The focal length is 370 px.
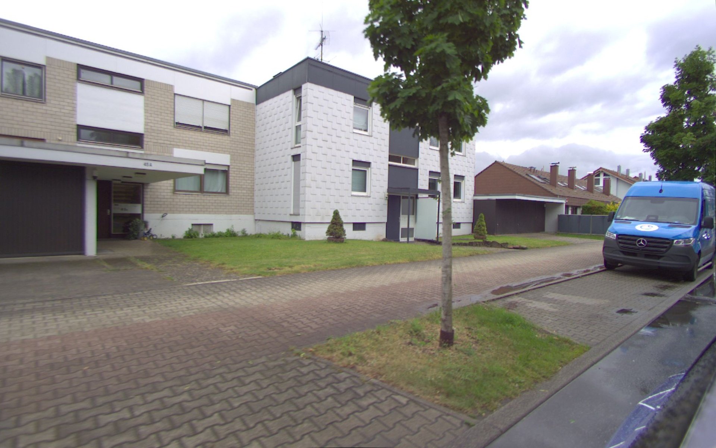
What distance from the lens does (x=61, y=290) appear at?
227 inches

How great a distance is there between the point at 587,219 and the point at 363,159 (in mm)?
17011

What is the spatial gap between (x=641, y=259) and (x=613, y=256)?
2.06ft

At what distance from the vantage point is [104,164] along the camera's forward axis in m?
9.21

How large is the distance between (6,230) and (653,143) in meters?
21.5

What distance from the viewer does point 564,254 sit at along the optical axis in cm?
1328

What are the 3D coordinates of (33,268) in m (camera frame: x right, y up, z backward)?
(-6.68, -0.97, -7.72)

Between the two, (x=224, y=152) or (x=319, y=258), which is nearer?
(x=319, y=258)

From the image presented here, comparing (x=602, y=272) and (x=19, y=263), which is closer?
(x=19, y=263)

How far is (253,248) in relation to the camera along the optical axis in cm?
1158

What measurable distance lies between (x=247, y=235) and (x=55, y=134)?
815 centimetres

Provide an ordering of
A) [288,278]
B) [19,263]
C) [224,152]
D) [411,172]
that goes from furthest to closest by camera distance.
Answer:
[411,172] > [224,152] > [19,263] > [288,278]

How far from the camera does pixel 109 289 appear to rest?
592 cm

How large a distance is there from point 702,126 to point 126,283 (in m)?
18.3

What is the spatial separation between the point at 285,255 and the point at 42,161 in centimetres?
614

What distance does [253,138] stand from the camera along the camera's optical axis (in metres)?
18.4

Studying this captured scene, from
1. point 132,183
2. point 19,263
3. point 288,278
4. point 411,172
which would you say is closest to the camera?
point 288,278

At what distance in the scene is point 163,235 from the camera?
1581cm

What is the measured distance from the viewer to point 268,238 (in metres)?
15.3

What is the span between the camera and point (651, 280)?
8.86 metres

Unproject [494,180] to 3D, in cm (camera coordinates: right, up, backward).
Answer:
(1426, 384, -3740)

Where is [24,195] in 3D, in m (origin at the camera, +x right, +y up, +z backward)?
(-7.80, 0.56, -8.77)

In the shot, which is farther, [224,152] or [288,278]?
[224,152]
